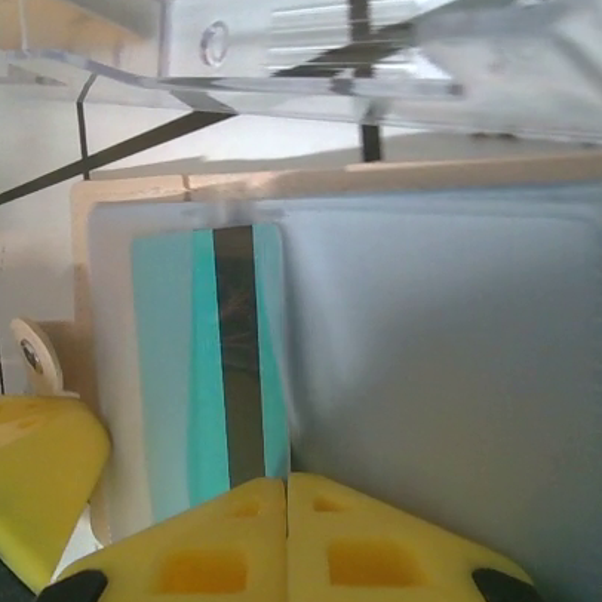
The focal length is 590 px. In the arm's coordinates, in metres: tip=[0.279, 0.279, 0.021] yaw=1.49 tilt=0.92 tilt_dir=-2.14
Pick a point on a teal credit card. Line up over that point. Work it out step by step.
Teal credit card: at (208, 285)
Spot straight below the gripper: (336, 489)
Error right in the picture ≈ -0.022 m
Error up in the picture ≈ 0.035 m
Picture right, in the arm's axes = (cos(yaw), sin(yaw)) = (cos(1.49), sin(1.49)) = (0.081, 0.997)
Picture up, in the arm's axes = (-sin(yaw), cos(yaw)) = (-0.997, 0.081)
Move = error right × picture right + error up × picture up = -0.022 × (0.081, 0.997) + 0.035 × (-0.997, 0.081) = (-0.037, -0.019) m
New position = tip + move = (0.279, 0.279) + (-0.037, -0.019) = (0.242, 0.260) m
Length of the move = √((-0.037)² + (-0.019)²) = 0.042 m
Lined up already (within 0.02 m)? 0.042 ≥ 0.02, so no
